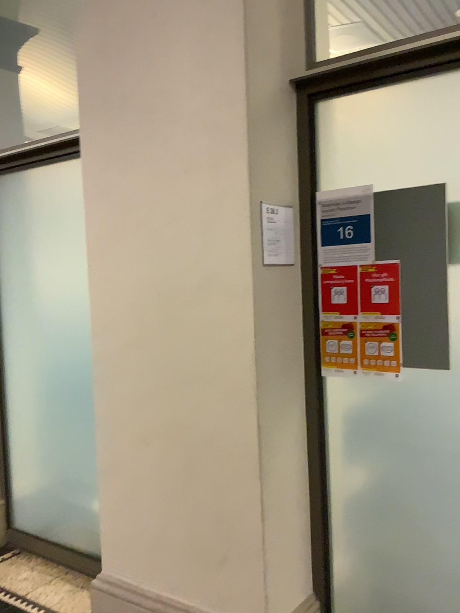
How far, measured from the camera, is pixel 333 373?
2.12m

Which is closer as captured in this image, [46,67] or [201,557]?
[201,557]

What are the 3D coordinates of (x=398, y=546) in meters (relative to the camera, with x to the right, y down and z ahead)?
(0.59, 0.84, 2.02)

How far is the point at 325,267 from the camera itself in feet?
6.91

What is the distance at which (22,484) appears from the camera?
3398 mm

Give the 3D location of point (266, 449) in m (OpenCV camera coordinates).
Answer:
(0.12, 0.48, 1.95)

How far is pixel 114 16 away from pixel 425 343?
1661 mm

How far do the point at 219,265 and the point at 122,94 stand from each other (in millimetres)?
793

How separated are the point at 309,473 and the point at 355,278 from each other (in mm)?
752

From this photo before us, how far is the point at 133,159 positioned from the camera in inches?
85.5

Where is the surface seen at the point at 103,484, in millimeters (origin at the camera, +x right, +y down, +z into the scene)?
(-522, 735, 2381)

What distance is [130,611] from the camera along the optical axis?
230 cm

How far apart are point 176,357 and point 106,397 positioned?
42 centimetres

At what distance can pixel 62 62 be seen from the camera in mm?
3435

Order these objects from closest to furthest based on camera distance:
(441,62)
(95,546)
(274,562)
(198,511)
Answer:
(441,62) < (274,562) < (198,511) < (95,546)

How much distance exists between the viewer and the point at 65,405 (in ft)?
10.0

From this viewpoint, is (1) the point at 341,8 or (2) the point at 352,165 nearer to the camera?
(2) the point at 352,165

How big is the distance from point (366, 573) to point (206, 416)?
0.82 meters

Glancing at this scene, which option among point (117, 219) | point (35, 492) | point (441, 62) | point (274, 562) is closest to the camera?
point (441, 62)

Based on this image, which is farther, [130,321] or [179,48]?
[130,321]

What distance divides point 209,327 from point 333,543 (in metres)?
0.95

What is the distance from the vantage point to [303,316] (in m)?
2.15

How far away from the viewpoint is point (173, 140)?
2.05 meters
